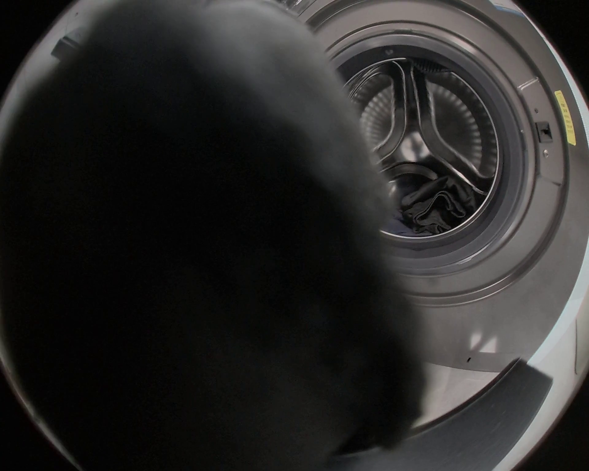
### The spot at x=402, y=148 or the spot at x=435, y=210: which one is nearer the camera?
The spot at x=435, y=210.

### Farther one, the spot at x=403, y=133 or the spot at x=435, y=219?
The spot at x=403, y=133.

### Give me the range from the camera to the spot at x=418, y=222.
256 millimetres.

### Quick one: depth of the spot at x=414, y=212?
268 millimetres.

